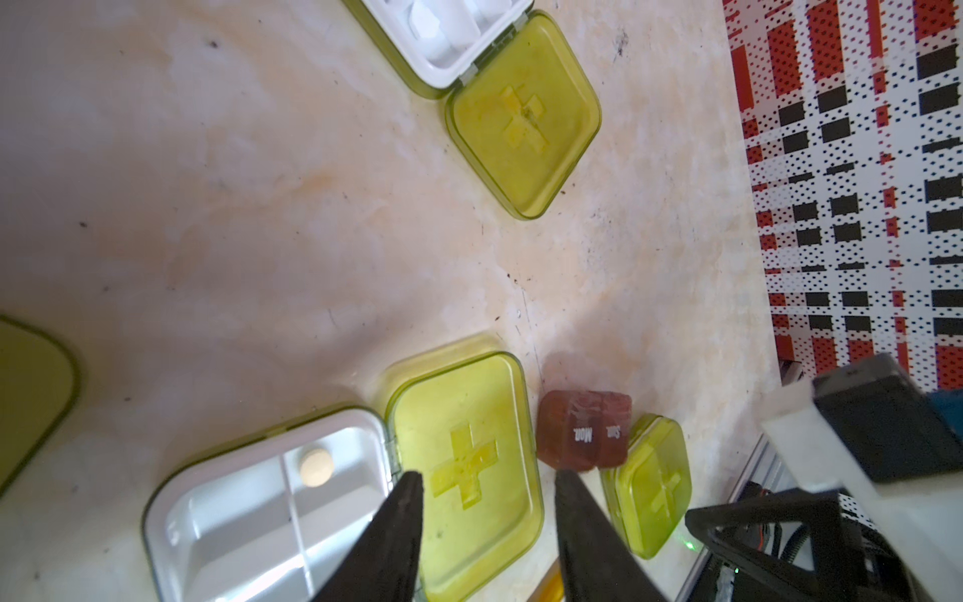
What is the remaining forward travel for the fingers to reach the green lid seen at 459,423? I need it in millimeters. Use a full sentence.
The fingertips would draw level with the green lid seen at 459,423 after a forward move of 56 millimetres.
What lateral offset do the fingertips have to make up to be aligned with the green lid seen at 459,423? I need it in millimeters. Use a full sentence.
The lateral offset of the green lid seen at 459,423 from the gripper fingertips is 12 millimetres left.
